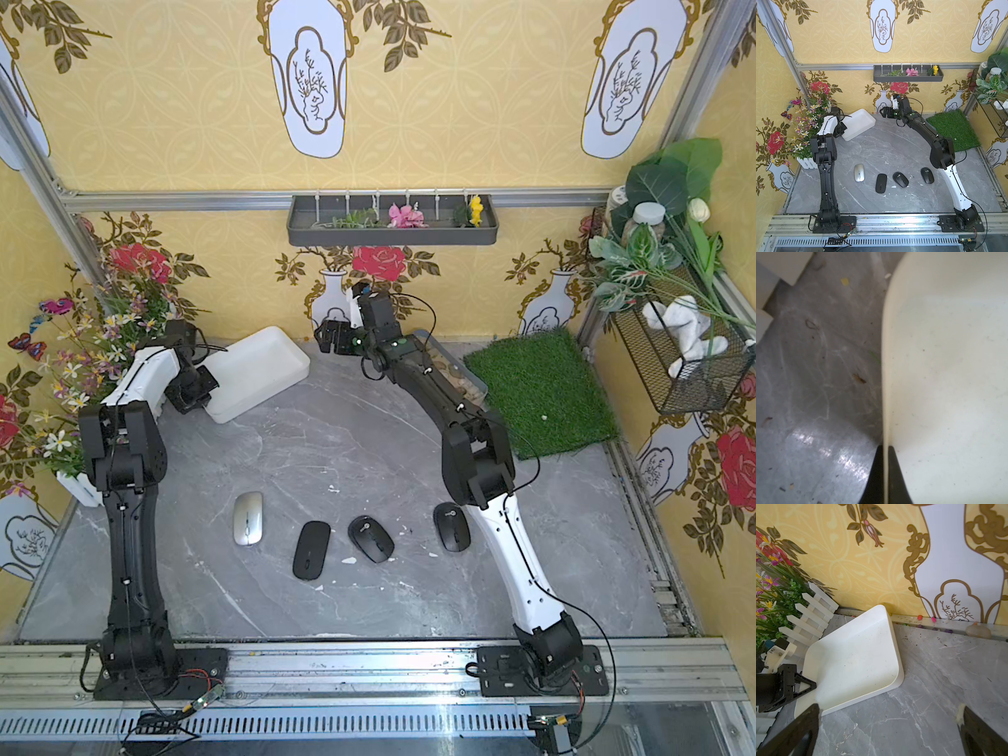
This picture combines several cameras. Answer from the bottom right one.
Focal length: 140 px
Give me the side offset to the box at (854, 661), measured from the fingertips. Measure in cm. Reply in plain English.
In the left-right direction, the box at (854, 661) is displaced from the claw by 8.0 cm to the left.
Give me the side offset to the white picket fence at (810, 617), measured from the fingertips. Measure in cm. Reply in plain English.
In the left-right direction, the white picket fence at (810, 617) is displaced from the claw by 23.6 cm to the left.
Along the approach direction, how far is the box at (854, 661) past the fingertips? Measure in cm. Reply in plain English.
The forward offset of the box at (854, 661) from the gripper's fingertips along the gripper's pointing direction is 22.5 cm.
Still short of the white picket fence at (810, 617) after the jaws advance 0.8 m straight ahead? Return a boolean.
False
